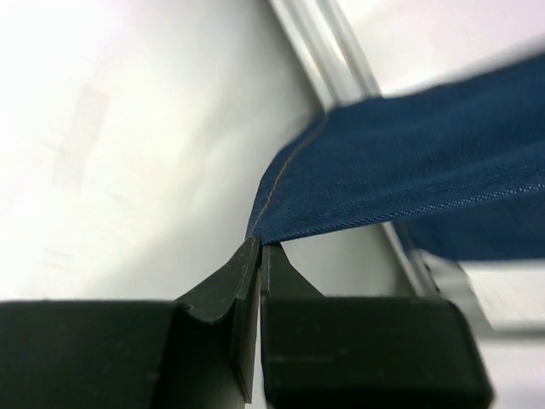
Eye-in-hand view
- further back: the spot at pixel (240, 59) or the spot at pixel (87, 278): The spot at pixel (240, 59).
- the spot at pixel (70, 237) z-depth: 9.4 inches.
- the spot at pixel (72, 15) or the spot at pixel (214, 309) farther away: The spot at pixel (72, 15).
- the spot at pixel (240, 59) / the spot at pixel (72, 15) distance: 5.6 inches.
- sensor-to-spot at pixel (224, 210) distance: 12.5 inches.
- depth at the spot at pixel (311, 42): 11.8 inches.
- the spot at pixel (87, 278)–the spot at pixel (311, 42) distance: 10.7 inches.
